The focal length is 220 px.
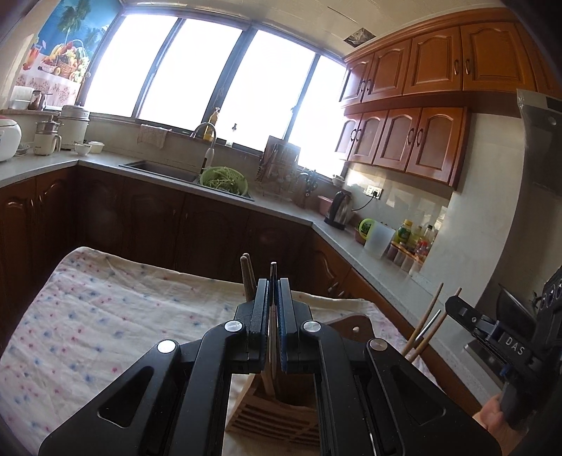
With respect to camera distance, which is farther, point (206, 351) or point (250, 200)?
point (250, 200)

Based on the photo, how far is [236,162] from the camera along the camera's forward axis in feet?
5.122

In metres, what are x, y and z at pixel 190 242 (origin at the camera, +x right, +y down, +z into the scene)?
(-0.435, 0.065, 1.129)

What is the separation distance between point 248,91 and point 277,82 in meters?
0.278

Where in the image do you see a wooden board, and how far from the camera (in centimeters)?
[351,324], 18.2 centimeters

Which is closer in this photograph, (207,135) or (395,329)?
(395,329)

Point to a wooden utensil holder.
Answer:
[266, 424]

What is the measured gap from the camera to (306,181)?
1562 mm

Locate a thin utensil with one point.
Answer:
(273, 346)

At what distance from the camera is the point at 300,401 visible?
0.470 feet

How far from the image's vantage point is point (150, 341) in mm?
252

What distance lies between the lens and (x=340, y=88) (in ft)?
4.998

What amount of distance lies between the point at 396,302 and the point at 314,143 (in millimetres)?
1615

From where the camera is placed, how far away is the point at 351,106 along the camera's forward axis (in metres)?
1.398

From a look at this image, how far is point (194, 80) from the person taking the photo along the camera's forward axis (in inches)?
56.05

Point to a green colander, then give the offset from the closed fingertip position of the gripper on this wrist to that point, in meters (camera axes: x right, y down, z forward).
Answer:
(223, 180), offset (-0.291, -0.350, 1.188)

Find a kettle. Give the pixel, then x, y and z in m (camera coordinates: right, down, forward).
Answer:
(339, 209), at (0.439, -0.131, 1.321)

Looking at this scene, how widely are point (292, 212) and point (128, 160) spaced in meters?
1.129

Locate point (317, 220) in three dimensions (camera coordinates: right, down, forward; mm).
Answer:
(294, -65, 1347)

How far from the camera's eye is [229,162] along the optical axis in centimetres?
154.9

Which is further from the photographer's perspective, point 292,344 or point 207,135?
point 207,135

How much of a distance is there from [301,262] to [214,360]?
1.205 m

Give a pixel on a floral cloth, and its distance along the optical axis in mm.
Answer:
(105, 315), 247 mm
